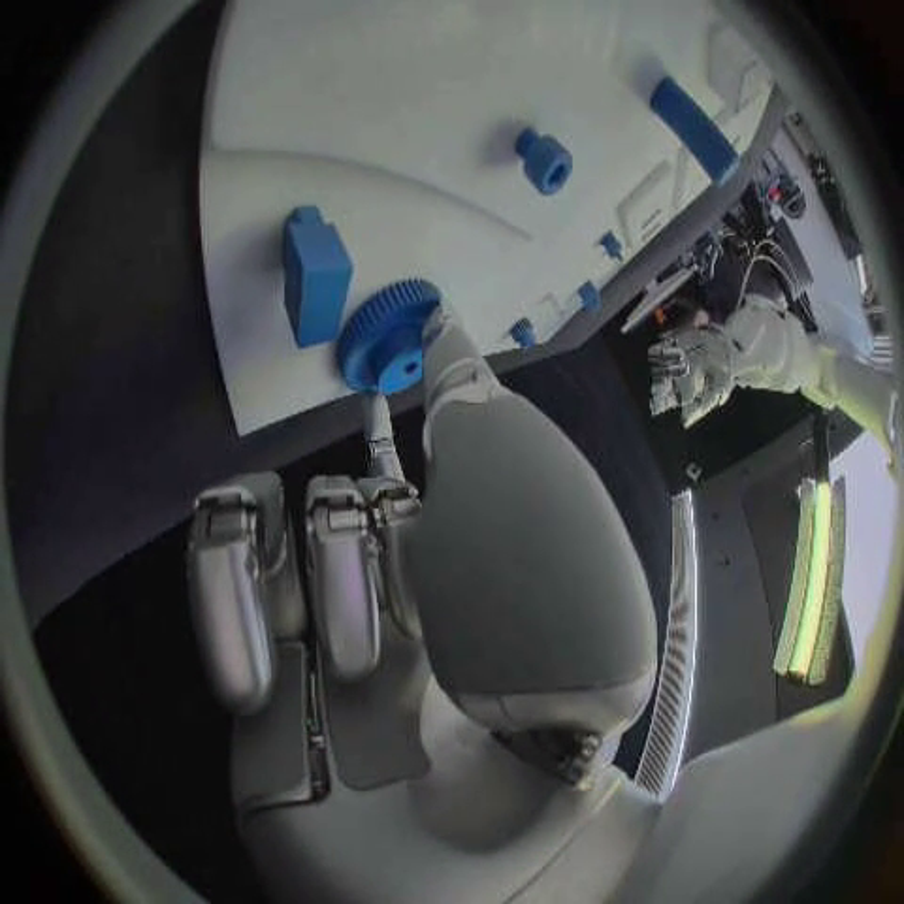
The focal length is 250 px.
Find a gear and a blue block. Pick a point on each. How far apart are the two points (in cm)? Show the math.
Gear: pixel (390, 338), depth ≈ 10.2 cm
Blue block: pixel (317, 274), depth ≈ 4.5 cm
Gap in the image plane ≈ 0.9 cm
Depth gap = 10.2 - 4.5 = 5.7 cm
Straight-line distance = √(gap in the image plane² + depth gap²) = √(0.9² + 5.7²) = 5.8 cm
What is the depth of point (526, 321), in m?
0.22
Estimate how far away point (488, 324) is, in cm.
19.0
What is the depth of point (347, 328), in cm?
9.8
